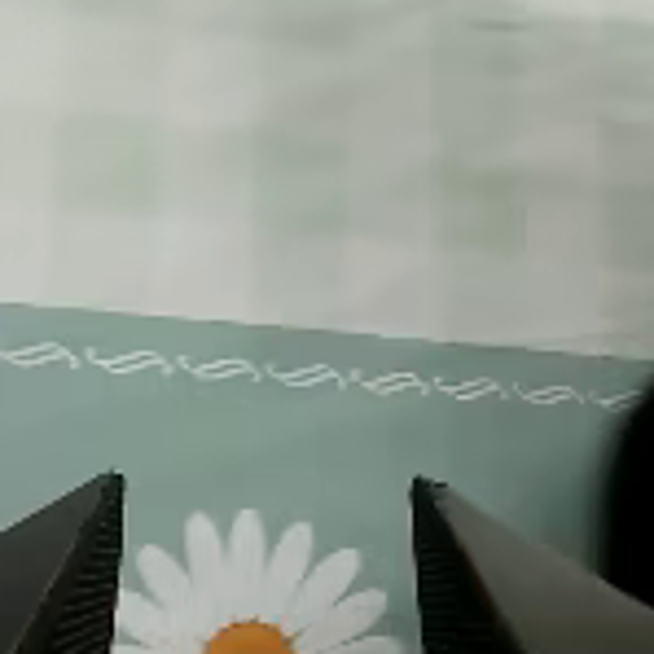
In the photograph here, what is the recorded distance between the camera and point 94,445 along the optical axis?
0.383 meters

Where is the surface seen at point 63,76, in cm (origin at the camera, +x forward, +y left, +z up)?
(40.5, 10.1, 9.7)

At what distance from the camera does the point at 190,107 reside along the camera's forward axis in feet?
1.370

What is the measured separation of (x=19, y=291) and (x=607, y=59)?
276 mm

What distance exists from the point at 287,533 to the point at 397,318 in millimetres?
97

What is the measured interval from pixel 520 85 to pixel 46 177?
20.6 cm

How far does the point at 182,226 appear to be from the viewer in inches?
16.06

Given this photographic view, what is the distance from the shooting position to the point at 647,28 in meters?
0.486

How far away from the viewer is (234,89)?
0.424m

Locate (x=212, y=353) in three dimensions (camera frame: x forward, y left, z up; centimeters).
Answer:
(40.2, 4.4, -1.0)

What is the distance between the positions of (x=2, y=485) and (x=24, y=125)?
13.6 centimetres

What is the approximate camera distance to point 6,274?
38.5 cm

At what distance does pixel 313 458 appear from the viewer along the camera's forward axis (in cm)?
40.6

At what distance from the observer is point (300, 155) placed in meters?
0.427

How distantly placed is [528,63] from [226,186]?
149mm

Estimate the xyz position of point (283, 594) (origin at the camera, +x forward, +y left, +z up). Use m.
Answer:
(0.391, 0.016, -0.100)

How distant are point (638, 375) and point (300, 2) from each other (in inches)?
8.30

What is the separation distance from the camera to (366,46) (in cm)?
44.4
